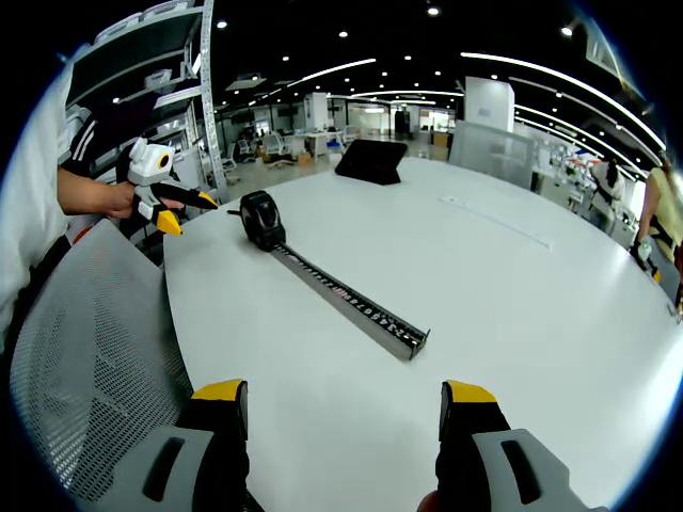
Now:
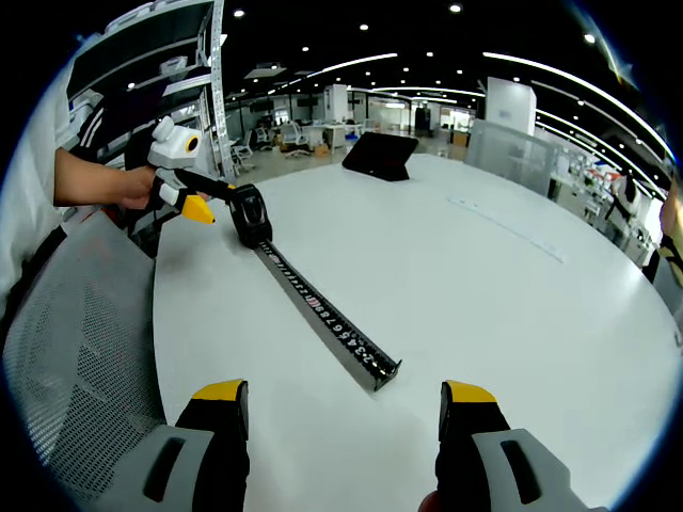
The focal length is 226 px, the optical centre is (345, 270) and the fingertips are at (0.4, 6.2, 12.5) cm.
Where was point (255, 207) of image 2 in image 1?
[270, 211]
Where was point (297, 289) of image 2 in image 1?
[323, 283]
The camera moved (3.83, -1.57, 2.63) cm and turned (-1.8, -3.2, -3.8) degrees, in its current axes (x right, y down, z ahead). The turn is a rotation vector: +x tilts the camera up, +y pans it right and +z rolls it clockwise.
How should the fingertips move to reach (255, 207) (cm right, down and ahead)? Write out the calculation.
Match in image 1: (270, 211)
Lens distortion: too large to triangulate
Depth ≈ 29.7 cm
Right of the camera ≈ -12.9 cm
Down from the camera ≈ -9.0 cm
From the fingertips = (right, down, depth) - fingertips = (-12.9, -9.0, 29.7) - (0.4, 6.2, 12.5) = (-13.3, -15.2, 17.2) cm
Between the fingers? no
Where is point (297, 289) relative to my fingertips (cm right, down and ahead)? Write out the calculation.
Match in image 1: (323, 283)
Lens distortion: small
With the camera's turn undone = (323, 283) rotated by (1.8, 3.2, 3.8) degrees = (335, 275)
Parallax in x = 335 - 297 = 38 px
Pixels from centre = 335 - 345 = -10 px
Depth = (focal length × move right - pixels from centre × move ahead) / parallax = (226 × 3.83 - (-10) × 2.63) / 38 = (865.58 - (-26.3)) / 38 = 891.88 / 38 = 23.5 cm
Right of the camera = (x - centre x) × depth / focal length = (297 - 345) × 23.5 / 226 = -5.0 cm
Down from the camera = (y - centre y) × depth / focal length = (289 - 270) × 23.5 / 226 = 2.0 cm
From the fingertips = (right, down, depth) - fingertips = (-5.0, 2.0, 23.5) - (0.4, 6.2, 12.5) = (-5.4, -4.2, 11.0) cm
Between the fingers? no
